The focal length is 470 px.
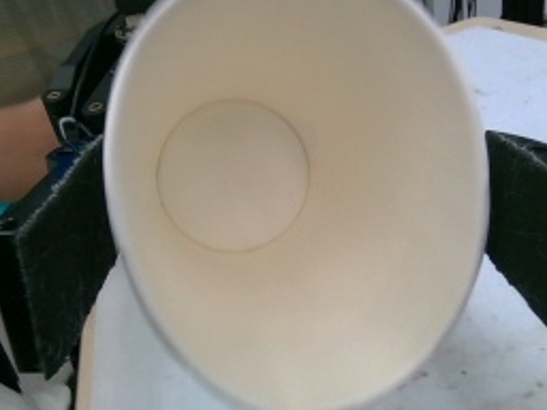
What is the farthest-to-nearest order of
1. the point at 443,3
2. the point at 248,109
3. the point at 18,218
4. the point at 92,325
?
1. the point at 443,3
2. the point at 92,325
3. the point at 248,109
4. the point at 18,218

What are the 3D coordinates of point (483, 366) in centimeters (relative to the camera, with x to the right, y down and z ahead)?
(9.7, 7.4, 21.8)

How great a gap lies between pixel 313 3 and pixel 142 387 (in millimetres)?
230

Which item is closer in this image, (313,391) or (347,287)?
(313,391)

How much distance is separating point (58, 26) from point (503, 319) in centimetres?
172.4

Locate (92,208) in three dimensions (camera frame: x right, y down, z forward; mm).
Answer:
(-36, 1, 92)

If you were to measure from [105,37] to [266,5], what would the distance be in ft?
0.461

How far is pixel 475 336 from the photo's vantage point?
232 mm

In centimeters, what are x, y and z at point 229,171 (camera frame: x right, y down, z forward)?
(-1.4, -1.1, 15.0)

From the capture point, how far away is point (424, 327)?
0.096 m

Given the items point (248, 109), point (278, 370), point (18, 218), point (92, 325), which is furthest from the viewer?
point (92, 325)

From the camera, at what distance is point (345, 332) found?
0.339 feet

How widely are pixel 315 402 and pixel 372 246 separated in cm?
4.4

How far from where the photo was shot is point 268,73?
12.2 centimetres

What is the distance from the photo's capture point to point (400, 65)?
0.327 feet

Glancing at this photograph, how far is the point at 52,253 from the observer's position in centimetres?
7.8

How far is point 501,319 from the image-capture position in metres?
0.237

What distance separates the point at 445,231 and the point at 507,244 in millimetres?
13

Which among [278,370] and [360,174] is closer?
[278,370]

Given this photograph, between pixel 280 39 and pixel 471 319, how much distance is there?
19.5 centimetres

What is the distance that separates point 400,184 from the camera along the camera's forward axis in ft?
0.379

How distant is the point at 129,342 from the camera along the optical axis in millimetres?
285

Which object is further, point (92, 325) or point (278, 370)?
point (92, 325)
